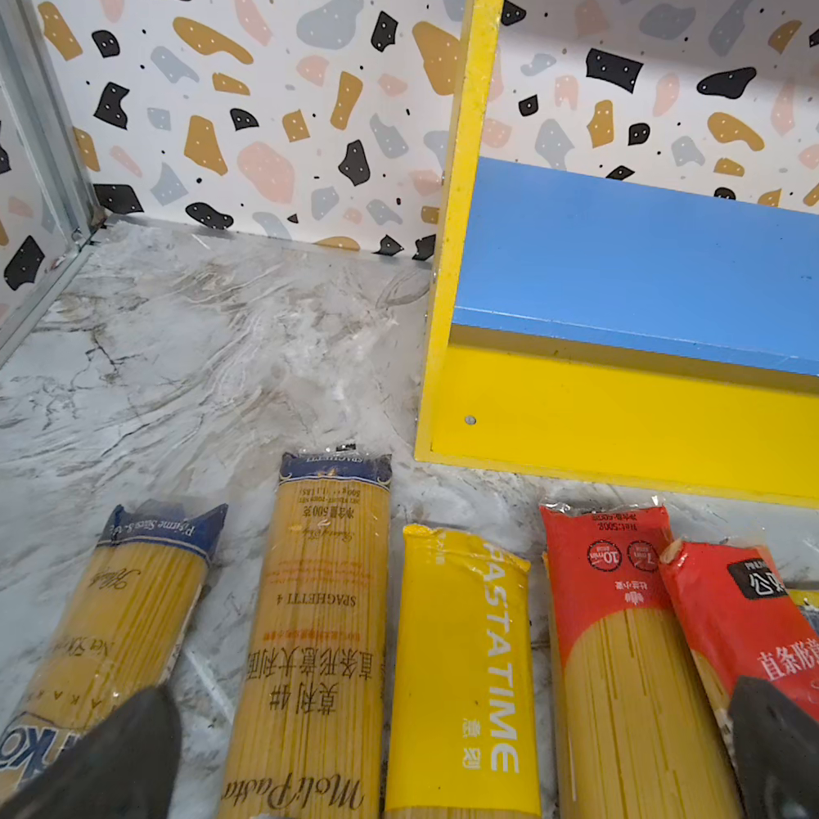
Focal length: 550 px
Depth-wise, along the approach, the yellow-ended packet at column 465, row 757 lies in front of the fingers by 11.5 cm.
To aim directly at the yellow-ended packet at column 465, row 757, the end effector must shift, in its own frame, down.
